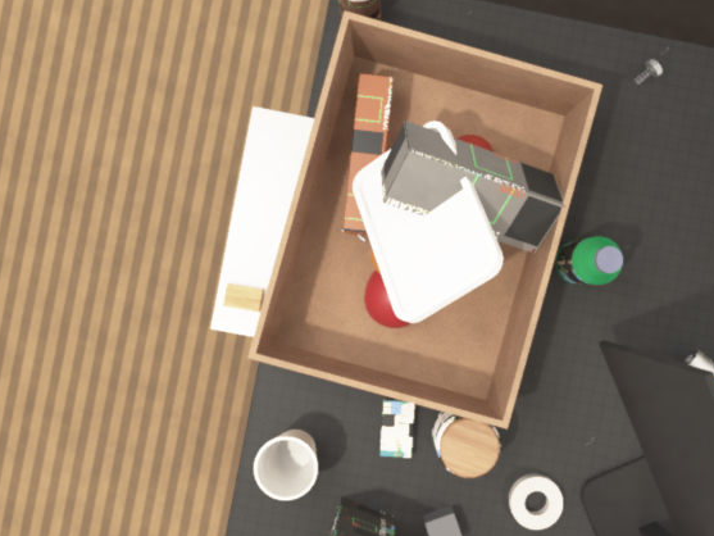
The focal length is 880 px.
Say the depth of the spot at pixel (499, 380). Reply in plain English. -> That's 1.08m.
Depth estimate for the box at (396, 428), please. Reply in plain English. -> About 1.13m.
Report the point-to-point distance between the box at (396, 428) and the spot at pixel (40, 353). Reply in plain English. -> approx 1.26m
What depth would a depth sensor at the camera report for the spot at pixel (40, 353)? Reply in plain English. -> 2.11m, roughly.
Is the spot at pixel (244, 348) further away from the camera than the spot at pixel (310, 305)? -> yes
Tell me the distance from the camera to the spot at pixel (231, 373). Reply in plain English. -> 2.10m, roughly.
